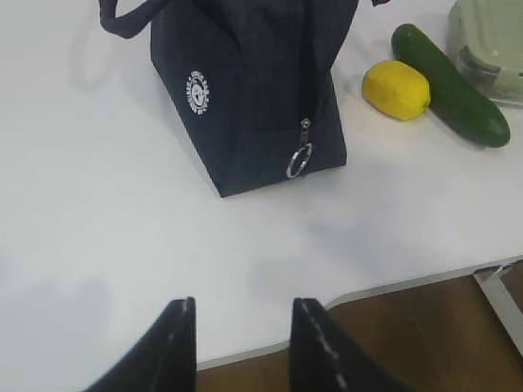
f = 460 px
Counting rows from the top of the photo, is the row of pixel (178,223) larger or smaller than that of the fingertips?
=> smaller
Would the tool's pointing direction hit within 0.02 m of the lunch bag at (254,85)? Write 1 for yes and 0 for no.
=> 0
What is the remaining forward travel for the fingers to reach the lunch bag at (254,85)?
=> 22.1 cm
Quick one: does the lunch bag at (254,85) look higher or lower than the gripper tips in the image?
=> higher
